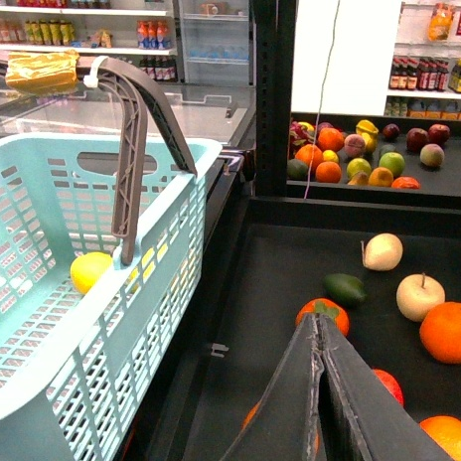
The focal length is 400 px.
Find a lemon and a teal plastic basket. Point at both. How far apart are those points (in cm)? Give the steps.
Lemon: at (90, 271), depth ~ 48.8 cm
Teal plastic basket: at (20, 190), depth ~ 49.9 cm
Offset across the image ~ 14.0 cm
Depth offset = 49.9 - 48.8 = 1.1 cm
Total distance = sqrt(offset across the image**2 + depth offset**2) = sqrt(14.0**2 + 1.1**2) = 14.0 cm
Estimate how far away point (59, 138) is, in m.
0.495
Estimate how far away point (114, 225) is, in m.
0.258
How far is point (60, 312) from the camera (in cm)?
49.6
